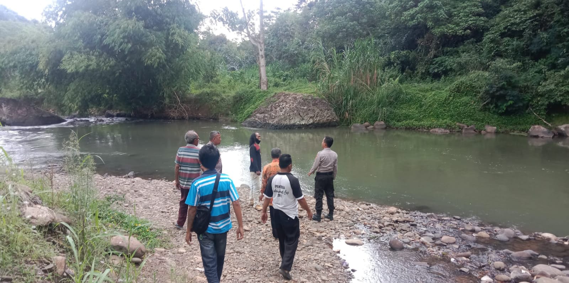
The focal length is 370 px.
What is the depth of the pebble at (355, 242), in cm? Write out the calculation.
Edge pixels: (345, 242), (363, 242)
Real size ≈ 27.4 cm
Size in pixels = 363 - 345 = 18 px
Distance from the camera = focal length · real size / size in pixels = 370 · 27.4 / 18 = 563.2 cm
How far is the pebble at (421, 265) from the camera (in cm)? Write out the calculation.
Edge pixels: (413, 262), (429, 265)
Real size ≈ 22.6 cm
Size in pixels = √((429 - 413)² + (265 - 262)²) = 16 px
Distance from the camera = focal length · real size / size in pixels = 370 · 22.6 / 16 = 522.6 cm
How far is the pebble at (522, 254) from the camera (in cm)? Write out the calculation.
Edge pixels: (510, 254), (532, 256)
Real size ≈ 31.1 cm
Size in pixels = √((532 - 510)² + (256 - 254)²) = 22 px
Distance from the camera = focal length · real size / size in pixels = 370 · 31.1 / 22 = 523.0 cm
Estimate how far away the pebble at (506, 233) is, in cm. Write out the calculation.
Edge pixels: (500, 229), (515, 235)
Real size ≈ 25.7 cm
Size in pixels = √((515 - 500)² + (235 - 229)²) = 16 px
Distance from the camera = focal length · real size / size in pixels = 370 · 25.7 / 16 = 594.3 cm
